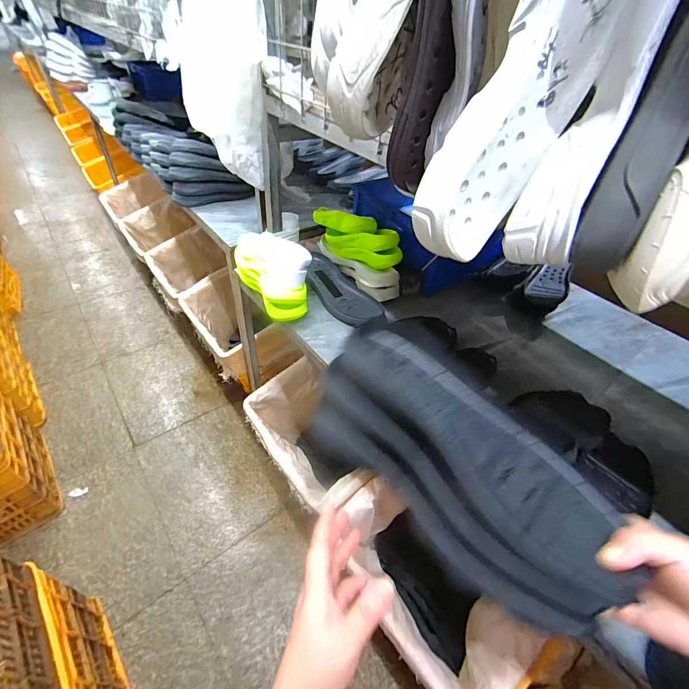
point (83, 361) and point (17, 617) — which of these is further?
point (83, 361)

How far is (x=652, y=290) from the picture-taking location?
248 mm

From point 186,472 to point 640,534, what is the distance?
5.079ft

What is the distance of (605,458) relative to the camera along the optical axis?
0.538 meters

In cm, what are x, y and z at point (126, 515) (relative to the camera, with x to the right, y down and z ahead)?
(-84.9, 66.4, 132.8)

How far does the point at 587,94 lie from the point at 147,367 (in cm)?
205.3

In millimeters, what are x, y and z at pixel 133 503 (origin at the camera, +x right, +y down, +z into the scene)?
(-839, 634, 1360)

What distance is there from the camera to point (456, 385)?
0.350 meters

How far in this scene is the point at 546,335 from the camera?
840mm

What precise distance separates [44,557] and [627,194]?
5.921 ft

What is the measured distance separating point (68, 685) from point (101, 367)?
4.818ft

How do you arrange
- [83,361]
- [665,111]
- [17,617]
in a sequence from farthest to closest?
[83,361] > [17,617] > [665,111]

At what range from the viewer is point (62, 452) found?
1478 mm

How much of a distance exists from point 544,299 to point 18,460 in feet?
5.604

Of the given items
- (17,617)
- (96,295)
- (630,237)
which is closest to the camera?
(630,237)

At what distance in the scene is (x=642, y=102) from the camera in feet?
0.736

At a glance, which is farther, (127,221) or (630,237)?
(127,221)

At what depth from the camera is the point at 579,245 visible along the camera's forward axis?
0.901 ft

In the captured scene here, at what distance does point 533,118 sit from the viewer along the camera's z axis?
0.877ft

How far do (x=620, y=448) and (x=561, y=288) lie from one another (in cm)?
45.6

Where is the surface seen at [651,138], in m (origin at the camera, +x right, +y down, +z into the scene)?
(0.202, -0.135, 0.225)

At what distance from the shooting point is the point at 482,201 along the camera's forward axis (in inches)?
11.59

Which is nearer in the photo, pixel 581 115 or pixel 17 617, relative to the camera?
pixel 581 115
